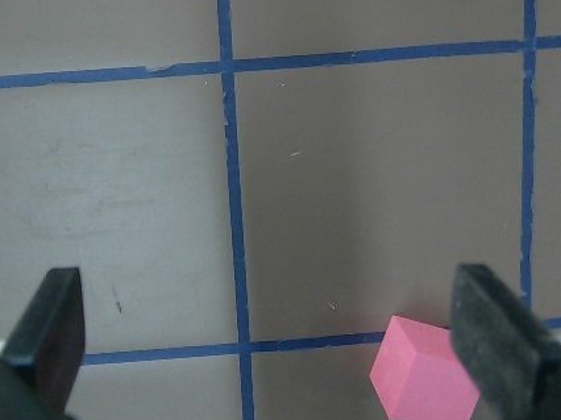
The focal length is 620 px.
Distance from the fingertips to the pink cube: 367 mm.
